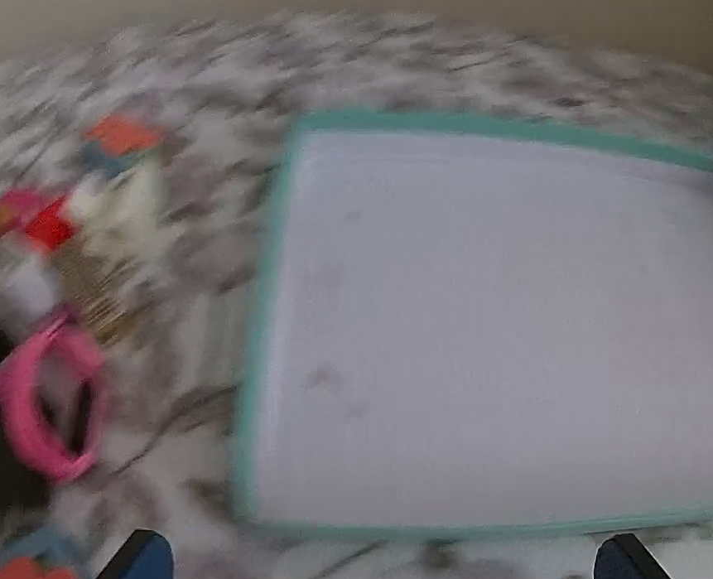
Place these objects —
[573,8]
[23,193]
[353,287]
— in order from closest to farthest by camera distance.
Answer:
[353,287], [23,193], [573,8]

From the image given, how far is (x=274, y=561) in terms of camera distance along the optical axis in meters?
0.17

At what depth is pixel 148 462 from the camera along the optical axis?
0.20 m

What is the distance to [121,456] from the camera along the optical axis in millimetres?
199

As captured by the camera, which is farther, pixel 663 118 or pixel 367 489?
pixel 663 118

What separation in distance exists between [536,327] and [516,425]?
2.06 inches

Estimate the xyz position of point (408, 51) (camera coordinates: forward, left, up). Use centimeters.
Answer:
(40.8, -4.2, 20.8)

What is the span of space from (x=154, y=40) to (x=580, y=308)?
1.593 feet

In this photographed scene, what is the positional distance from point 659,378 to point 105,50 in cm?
58.3

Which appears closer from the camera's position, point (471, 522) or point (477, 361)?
point (471, 522)

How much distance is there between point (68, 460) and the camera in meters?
0.18

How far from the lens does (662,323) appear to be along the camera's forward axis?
0.23 meters

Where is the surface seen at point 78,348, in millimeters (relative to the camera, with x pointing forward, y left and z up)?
(207, 127, -22)

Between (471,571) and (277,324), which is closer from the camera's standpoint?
(471,571)

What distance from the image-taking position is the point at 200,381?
221 millimetres

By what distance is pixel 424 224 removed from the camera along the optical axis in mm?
271

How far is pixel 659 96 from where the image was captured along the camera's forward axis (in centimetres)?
38.7

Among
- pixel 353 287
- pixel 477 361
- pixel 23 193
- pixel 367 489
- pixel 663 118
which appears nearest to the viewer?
pixel 367 489

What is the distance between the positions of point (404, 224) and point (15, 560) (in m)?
0.25

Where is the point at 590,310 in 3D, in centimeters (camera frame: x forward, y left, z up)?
(23.6, -11.6, -0.7)

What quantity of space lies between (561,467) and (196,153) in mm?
287

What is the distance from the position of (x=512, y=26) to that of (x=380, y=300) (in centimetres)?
38.0

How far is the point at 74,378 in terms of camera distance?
0.21m
